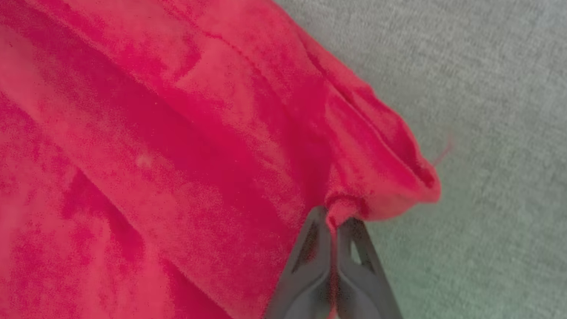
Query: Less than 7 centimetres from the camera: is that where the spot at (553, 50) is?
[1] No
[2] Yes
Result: 1
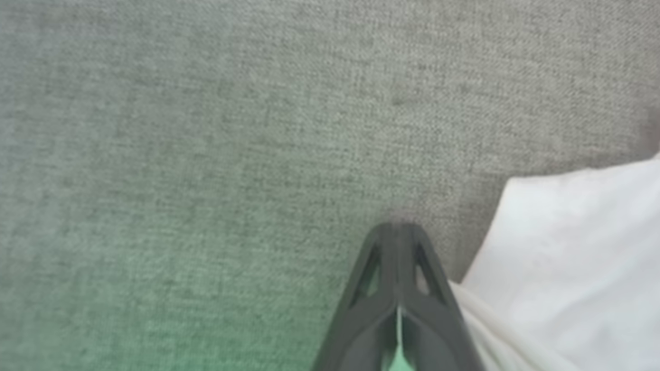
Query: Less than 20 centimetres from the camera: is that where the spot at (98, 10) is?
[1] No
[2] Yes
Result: 2
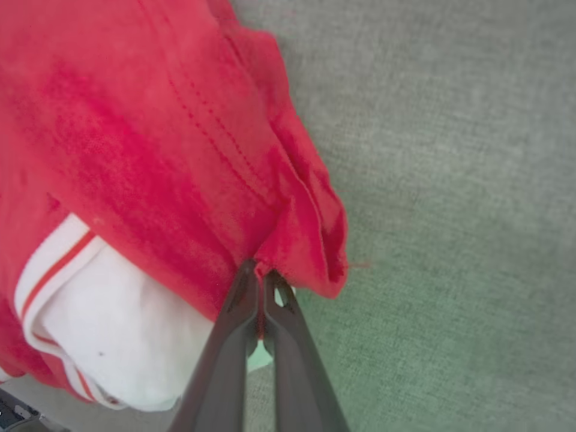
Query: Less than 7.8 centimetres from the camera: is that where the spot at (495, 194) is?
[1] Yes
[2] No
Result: 2
